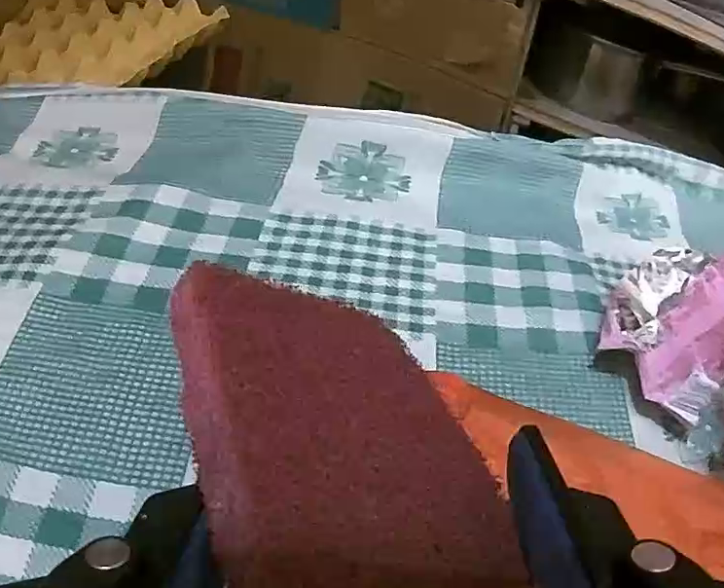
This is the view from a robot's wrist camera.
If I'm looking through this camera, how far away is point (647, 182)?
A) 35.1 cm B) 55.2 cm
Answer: A
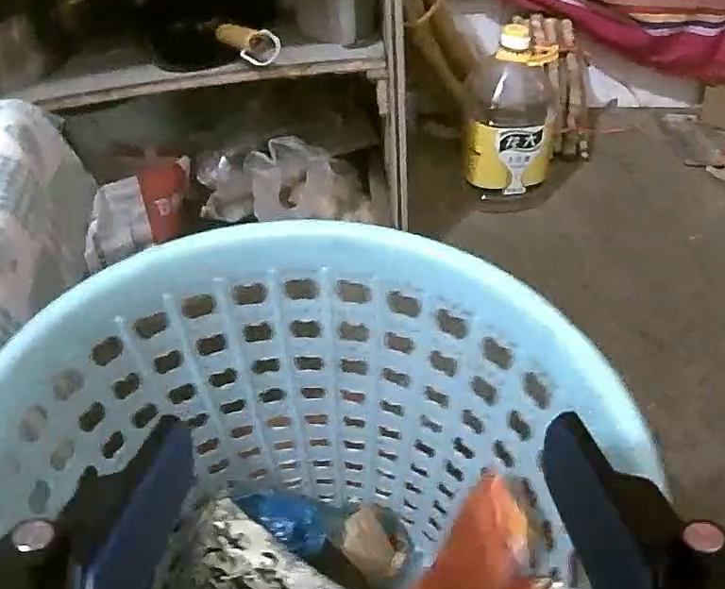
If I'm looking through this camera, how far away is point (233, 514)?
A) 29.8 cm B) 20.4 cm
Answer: A
